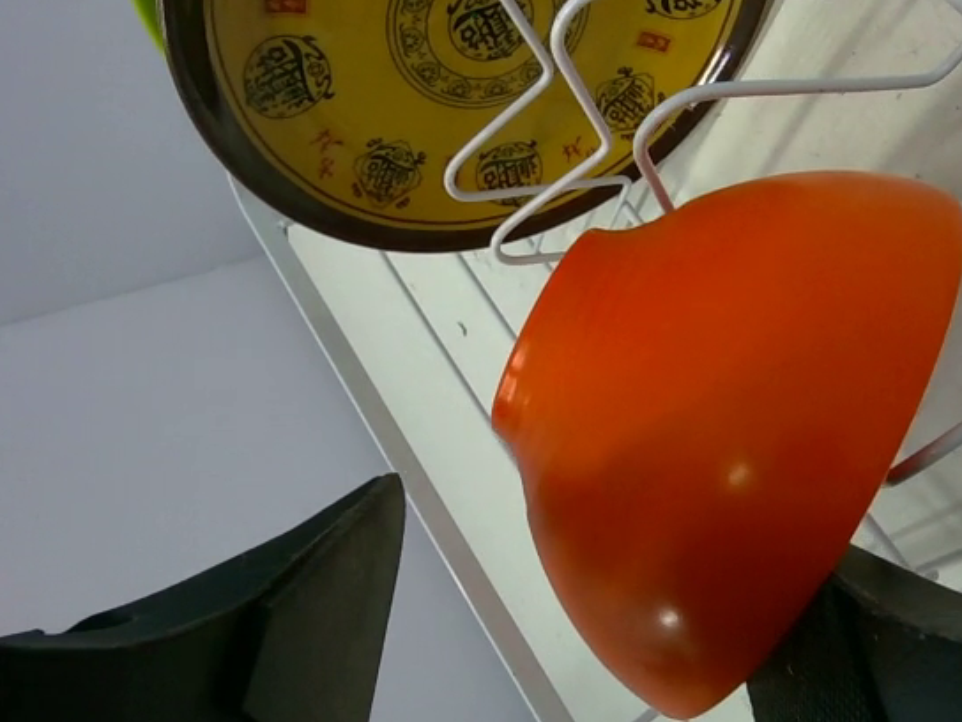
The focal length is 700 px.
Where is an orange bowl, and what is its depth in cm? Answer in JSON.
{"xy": [715, 377], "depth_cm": 9.5}
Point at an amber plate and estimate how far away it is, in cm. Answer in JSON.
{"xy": [333, 84], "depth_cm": 17.9}
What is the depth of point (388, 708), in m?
0.576
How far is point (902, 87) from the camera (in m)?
0.164
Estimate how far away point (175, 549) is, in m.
0.580
